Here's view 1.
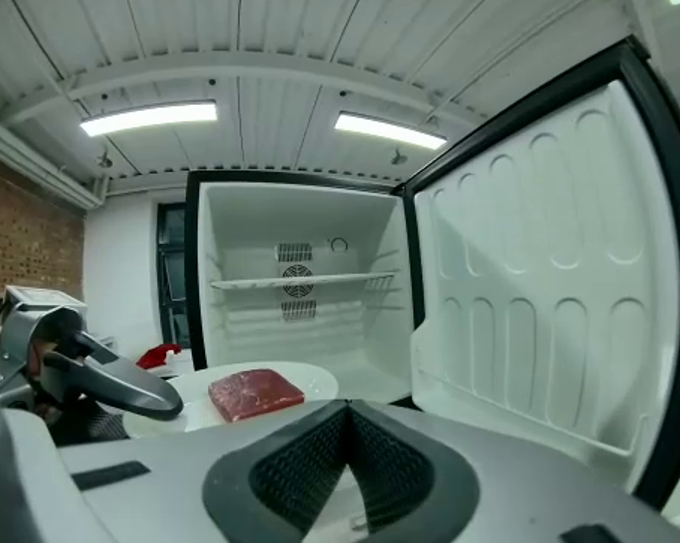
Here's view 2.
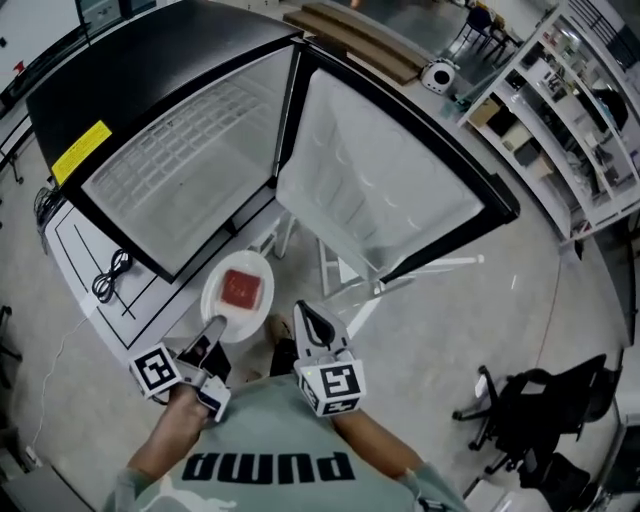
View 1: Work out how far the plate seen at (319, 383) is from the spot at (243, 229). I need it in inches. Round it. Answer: 17 inches
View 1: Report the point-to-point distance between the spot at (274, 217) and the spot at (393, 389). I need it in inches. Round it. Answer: 18 inches
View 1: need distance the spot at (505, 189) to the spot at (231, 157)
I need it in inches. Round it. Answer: 131 inches
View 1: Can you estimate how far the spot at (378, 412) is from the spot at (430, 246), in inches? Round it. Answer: 13 inches
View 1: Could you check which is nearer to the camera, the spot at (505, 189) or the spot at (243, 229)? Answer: the spot at (505, 189)
